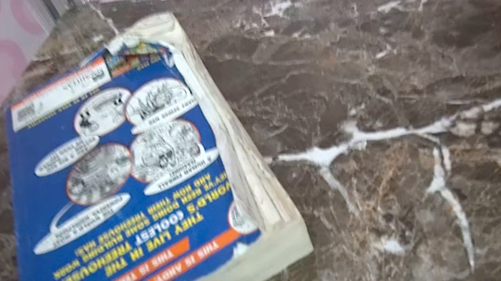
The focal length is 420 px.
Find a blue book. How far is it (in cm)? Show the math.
Pixel: (129, 200)
Endpoints: (19, 263), (241, 126)
Size in pixels = √((241 − 19)² + (263 − 126)²) = 261 px
Physical size ≈ 12.5 cm
Distance = focal length × physical size ÷ size in pixels = 420 × 12.5 ÷ 261 = 20.1 cm
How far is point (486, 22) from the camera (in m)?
0.299
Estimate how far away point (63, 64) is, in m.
0.346
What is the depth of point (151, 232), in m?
0.199
